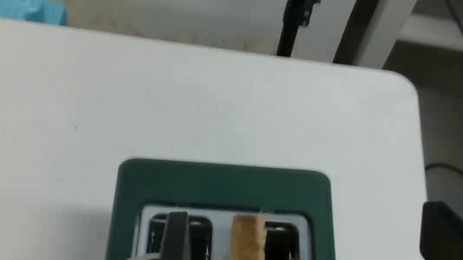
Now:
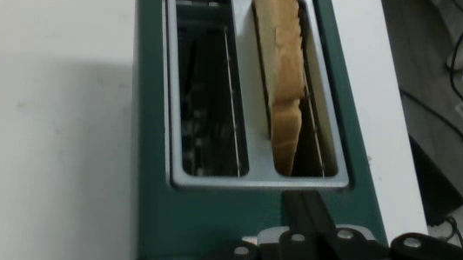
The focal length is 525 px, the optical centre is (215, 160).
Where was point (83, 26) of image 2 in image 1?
[91, 165]
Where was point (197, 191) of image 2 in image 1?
out of view
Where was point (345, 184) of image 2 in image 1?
out of view
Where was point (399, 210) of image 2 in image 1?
out of view
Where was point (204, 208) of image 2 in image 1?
out of view
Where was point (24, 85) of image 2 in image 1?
[20, 236]
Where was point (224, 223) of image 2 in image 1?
out of view
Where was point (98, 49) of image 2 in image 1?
[103, 193]
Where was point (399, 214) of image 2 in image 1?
out of view
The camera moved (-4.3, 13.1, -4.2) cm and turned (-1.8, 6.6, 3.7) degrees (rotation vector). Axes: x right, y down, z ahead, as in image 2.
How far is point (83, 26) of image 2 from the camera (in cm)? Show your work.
In image 1: (91, 165)
Lens distortion: small
With the camera's turn undone = (91, 165) rotated by (1.8, -6.6, -3.7) degrees = (25, 159)
Shift in y = 159 − 26 = 133 px
Pixels from centre = 159 − 160 = -1 px
Depth = (focal length × move down − pixels from centre × move ahead) / shift = (525 × 13.1 − (-1) × (-4.2)) / 133 = (6877.5 − 4.2) / 133 = 6873.3 / 133 = 51.7 cm
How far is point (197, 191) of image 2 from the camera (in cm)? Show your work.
In image 1: out of view, so can't triangulate
Depth ≈ 26.9 cm
